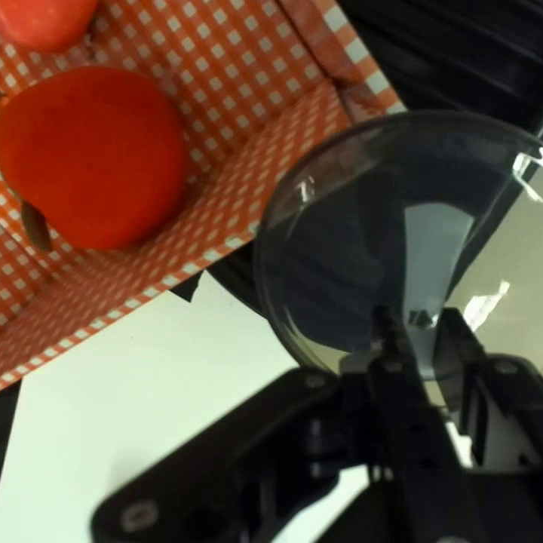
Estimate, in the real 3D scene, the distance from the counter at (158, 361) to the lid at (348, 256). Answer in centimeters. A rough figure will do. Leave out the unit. 26
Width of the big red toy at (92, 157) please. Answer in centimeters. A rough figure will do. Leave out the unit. 8
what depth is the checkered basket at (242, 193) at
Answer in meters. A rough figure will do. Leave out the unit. 0.21
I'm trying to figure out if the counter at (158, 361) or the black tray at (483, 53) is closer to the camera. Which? black tray
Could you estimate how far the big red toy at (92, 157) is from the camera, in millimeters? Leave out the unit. 223
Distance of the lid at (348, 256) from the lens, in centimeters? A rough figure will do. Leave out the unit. 17
